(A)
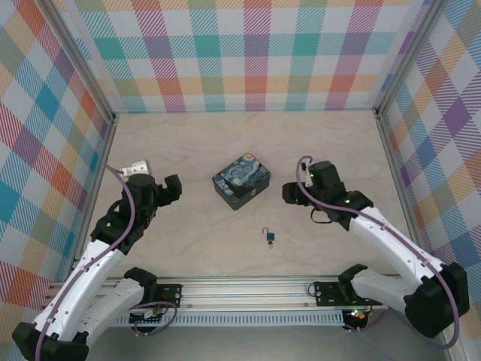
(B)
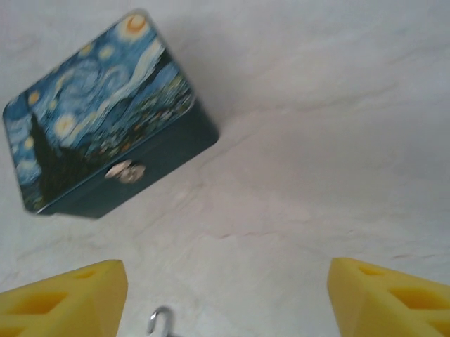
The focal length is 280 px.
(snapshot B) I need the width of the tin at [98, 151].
17.4cm.
